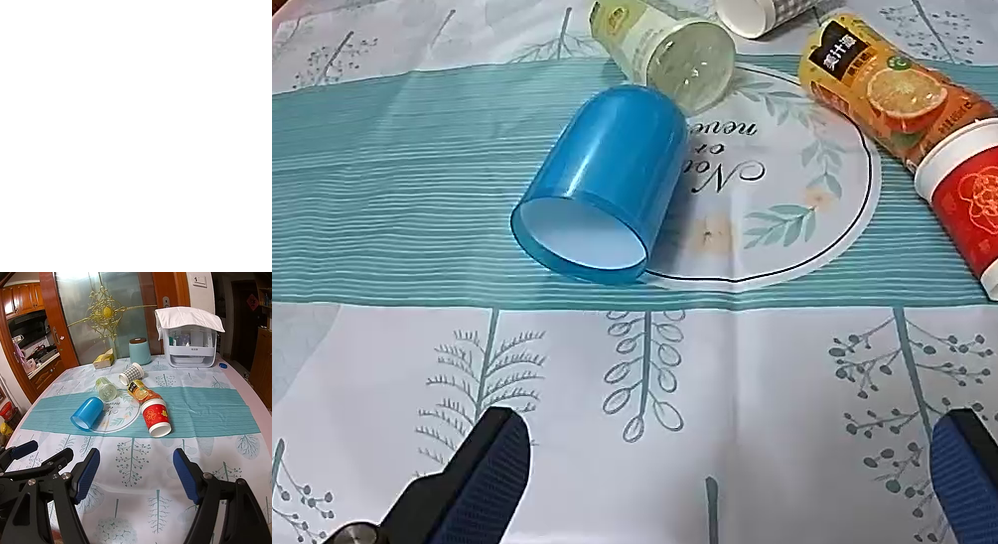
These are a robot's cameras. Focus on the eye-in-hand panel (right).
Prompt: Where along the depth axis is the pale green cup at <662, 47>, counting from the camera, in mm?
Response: 355

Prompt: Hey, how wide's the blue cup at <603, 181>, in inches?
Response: 2.6

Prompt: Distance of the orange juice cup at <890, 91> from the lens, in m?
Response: 0.336

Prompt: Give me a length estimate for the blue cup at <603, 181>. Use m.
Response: 0.111

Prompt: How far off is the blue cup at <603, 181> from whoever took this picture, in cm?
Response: 28.0

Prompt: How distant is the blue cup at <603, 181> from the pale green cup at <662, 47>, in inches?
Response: 4.7

